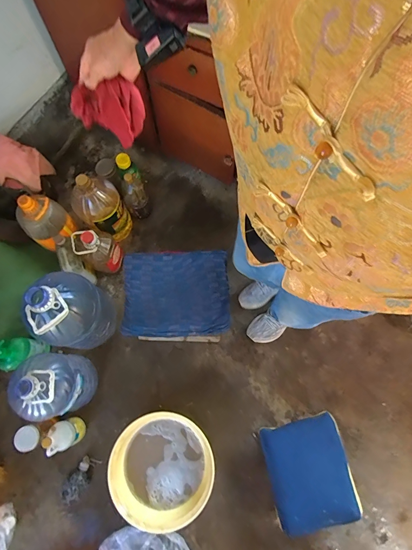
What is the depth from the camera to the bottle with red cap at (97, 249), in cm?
118.9
